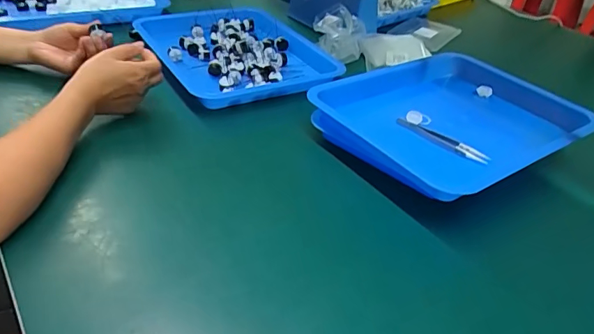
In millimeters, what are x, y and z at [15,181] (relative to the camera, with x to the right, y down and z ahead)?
(-267, 14, 442)

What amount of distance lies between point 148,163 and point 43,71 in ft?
0.90

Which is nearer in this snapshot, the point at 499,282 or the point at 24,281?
the point at 24,281

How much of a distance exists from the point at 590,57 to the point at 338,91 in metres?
0.97

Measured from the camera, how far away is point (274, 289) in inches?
16.36

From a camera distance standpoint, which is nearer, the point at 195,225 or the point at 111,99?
the point at 195,225

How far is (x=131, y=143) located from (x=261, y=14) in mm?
449

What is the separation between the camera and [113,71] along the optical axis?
22.08 inches

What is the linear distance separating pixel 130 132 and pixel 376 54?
1.547ft

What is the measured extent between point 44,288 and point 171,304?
0.11m

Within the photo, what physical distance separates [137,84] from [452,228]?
0.42 meters

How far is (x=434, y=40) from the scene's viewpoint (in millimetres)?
961

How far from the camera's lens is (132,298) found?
412 mm

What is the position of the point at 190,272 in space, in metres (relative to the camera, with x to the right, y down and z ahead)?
(-0.100, 0.099, 0.436)

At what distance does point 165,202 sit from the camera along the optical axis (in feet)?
1.63

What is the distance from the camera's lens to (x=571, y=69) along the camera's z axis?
126.7 centimetres

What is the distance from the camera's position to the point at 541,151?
543 millimetres

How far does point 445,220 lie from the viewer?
0.53 meters

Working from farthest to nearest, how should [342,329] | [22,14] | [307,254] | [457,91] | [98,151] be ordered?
[22,14], [457,91], [98,151], [307,254], [342,329]

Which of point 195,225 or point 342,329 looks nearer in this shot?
point 342,329

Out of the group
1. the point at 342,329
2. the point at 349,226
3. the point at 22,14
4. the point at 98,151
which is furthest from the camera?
the point at 22,14

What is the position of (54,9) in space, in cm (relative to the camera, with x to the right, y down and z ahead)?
(-46.2, -30.0, 89.3)

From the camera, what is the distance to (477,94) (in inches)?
28.10
